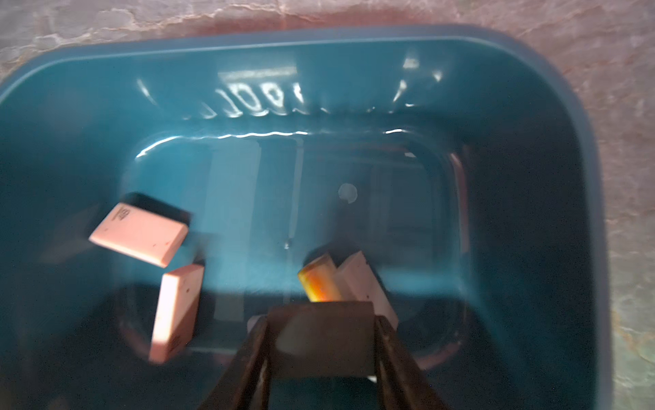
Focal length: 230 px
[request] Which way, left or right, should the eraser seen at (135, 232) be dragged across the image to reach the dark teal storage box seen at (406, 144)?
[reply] Right.
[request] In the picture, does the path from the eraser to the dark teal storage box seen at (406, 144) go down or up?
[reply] Up.
